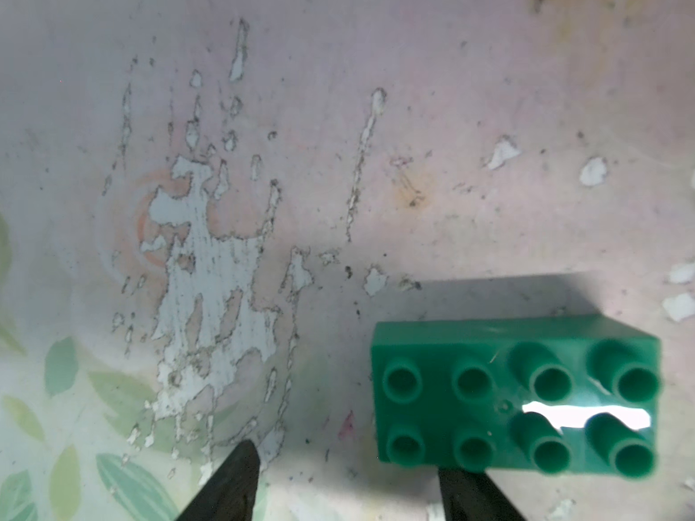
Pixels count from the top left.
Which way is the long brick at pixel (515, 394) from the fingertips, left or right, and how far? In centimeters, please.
right by 3.9
